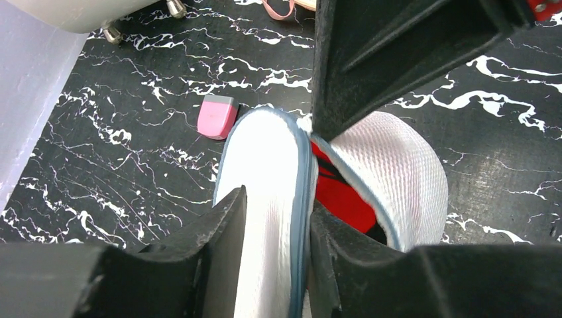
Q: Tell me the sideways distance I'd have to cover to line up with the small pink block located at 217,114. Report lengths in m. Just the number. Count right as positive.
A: -0.070
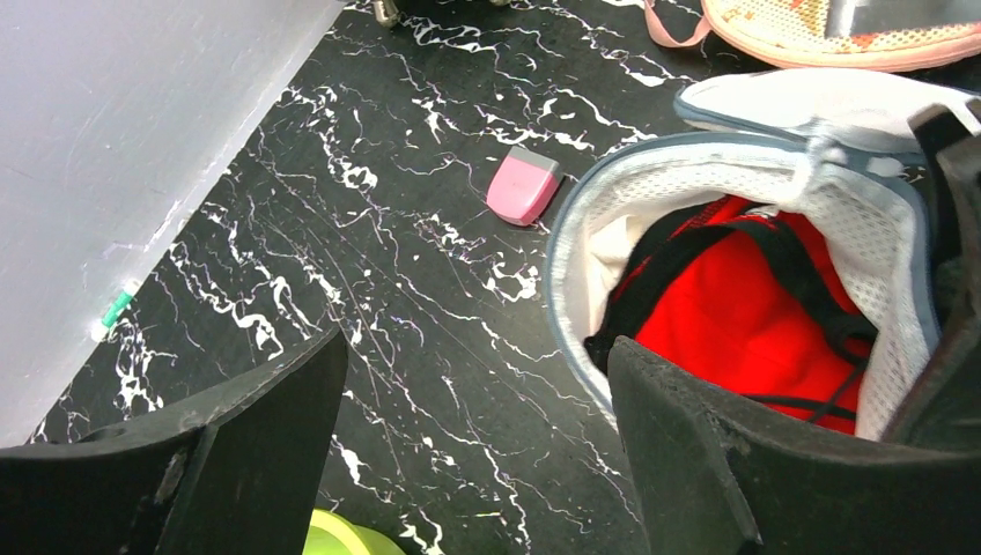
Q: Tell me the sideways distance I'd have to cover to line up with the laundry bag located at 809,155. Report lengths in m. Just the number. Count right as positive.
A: 0.134
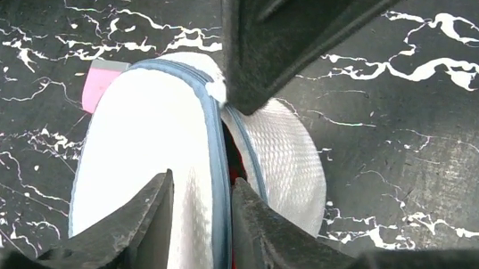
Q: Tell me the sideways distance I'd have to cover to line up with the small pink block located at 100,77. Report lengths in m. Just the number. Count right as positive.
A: -0.096
